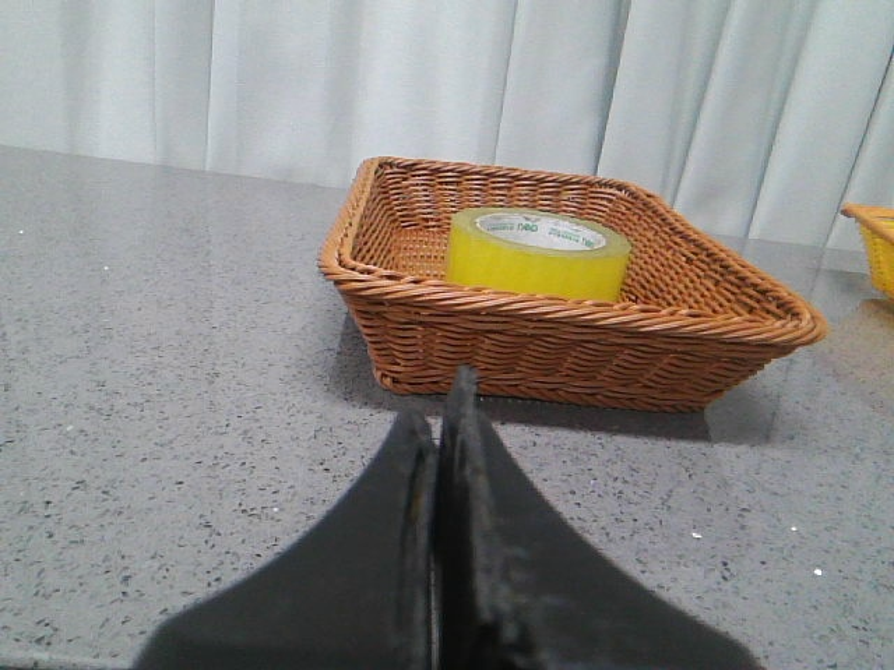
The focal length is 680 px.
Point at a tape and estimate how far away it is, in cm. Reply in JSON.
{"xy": [500, 247], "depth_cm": 38.0}
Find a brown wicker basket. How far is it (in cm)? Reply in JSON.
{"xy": [700, 320], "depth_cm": 29.9}
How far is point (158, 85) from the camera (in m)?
0.722
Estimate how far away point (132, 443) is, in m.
0.277
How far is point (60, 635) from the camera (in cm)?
19.1
